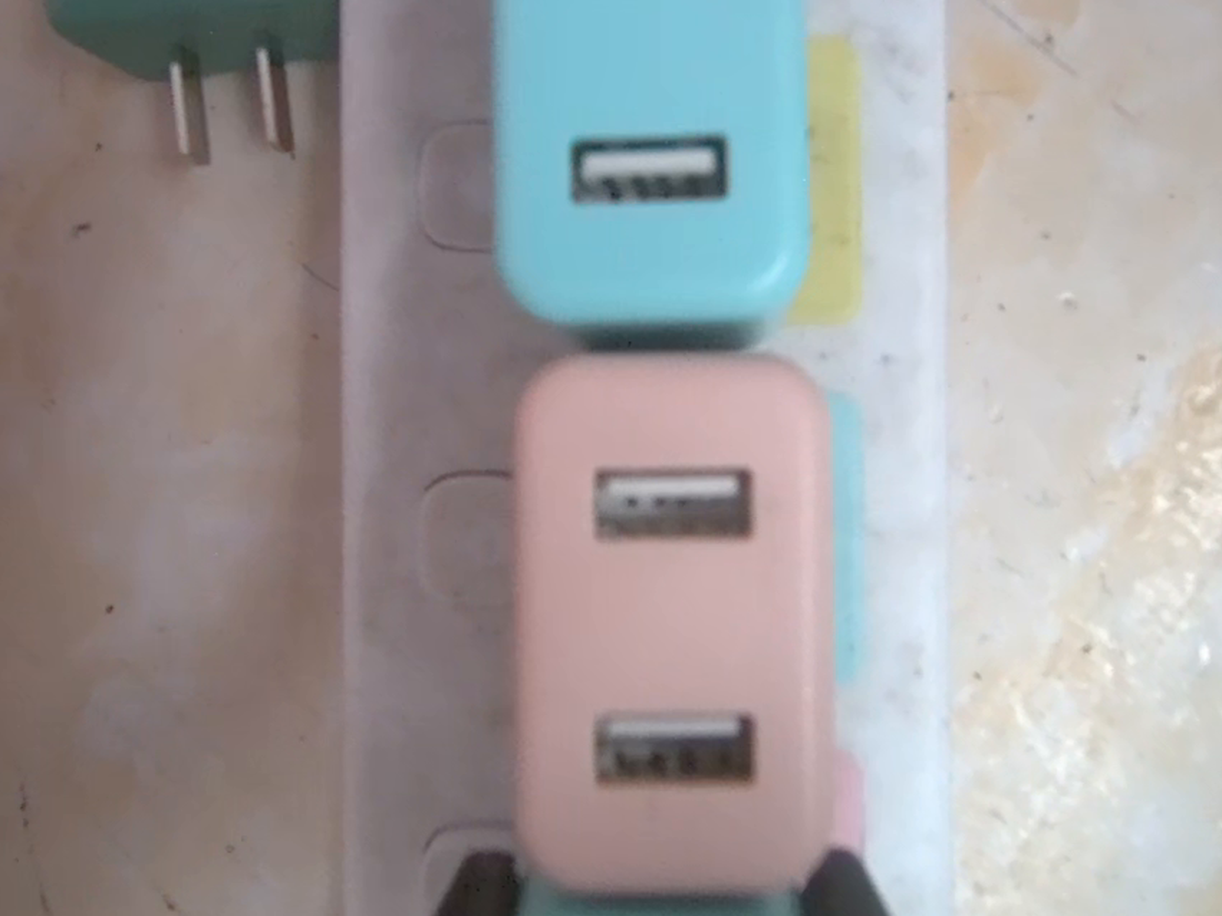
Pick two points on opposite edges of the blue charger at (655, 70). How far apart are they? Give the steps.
True size ~ 2.5 cm
Opposite edges: (496, 72), (805, 69)
Size in the image = sqrt((805 - 496)**2 + (72 - 69)**2) = 309 px
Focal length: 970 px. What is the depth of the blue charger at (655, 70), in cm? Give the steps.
Distance from the camera = focal length * true size / size in the image = 970 * 2.5 / 309 = 7.8 cm
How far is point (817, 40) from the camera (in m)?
0.122
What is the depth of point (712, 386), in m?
0.077
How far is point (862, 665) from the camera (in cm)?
12.2
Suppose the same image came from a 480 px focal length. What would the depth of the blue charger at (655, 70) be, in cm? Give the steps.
Distance from the camera = focal length * true size / size in the image = 480 * 2.5 / 309 = 3.9 cm
